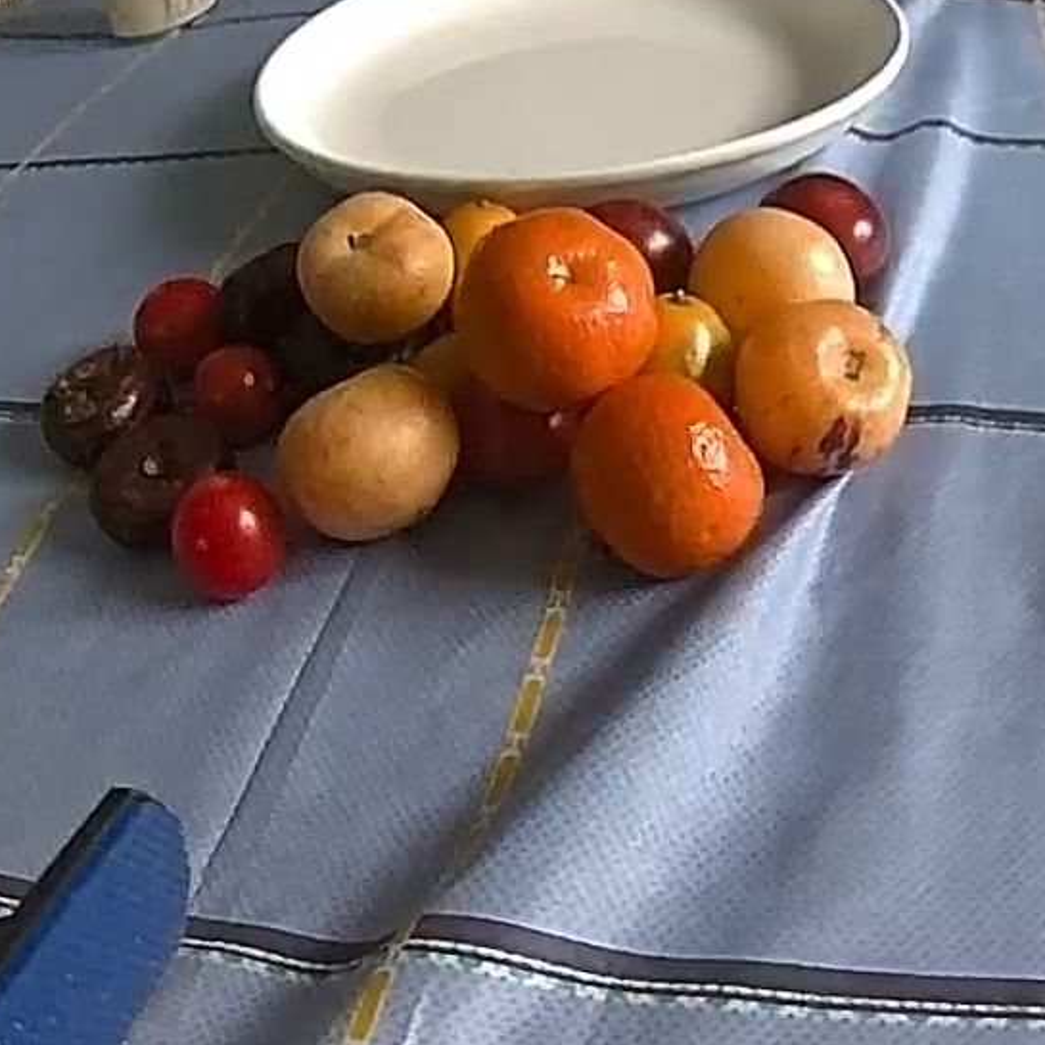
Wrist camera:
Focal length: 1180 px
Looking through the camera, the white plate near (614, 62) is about 19 inches away.
